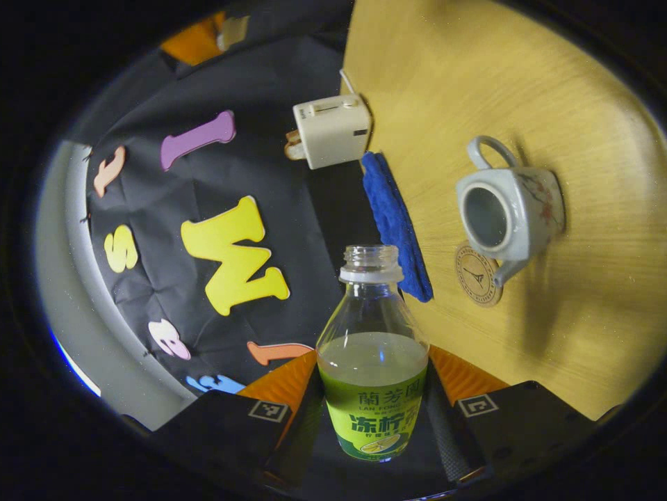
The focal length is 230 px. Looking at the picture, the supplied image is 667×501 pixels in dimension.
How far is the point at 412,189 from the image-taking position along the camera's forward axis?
33.0cm

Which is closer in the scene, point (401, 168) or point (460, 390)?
point (460, 390)

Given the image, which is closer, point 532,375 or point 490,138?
point 490,138

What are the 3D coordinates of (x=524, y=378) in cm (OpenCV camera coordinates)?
(20.6, 16.7, 13.8)

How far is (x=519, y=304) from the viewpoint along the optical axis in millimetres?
151

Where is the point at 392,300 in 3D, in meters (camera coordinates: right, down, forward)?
(0.028, 0.028, 0.102)

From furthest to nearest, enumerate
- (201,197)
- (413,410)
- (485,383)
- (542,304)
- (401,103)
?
1. (201,197)
2. (401,103)
3. (542,304)
4. (413,410)
5. (485,383)

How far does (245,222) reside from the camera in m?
0.614

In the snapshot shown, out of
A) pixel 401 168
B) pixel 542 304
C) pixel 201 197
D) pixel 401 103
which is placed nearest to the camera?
pixel 542 304

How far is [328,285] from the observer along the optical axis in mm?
616

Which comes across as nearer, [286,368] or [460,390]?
[460,390]

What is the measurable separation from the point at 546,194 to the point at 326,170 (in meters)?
0.584

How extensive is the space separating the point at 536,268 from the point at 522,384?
123 millimetres

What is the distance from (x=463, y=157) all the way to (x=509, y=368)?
0.283 m

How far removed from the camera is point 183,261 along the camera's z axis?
25.24 inches

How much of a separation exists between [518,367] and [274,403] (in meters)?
0.257

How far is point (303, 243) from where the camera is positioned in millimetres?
612

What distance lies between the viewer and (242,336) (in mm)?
668

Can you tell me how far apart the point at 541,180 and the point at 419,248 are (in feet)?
1.013

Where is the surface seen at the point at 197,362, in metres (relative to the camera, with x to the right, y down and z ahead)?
(-0.610, 0.528, 0.706)

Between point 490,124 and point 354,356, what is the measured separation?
20.7 cm

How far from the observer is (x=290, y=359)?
0.659 metres

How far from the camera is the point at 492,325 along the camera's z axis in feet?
0.667
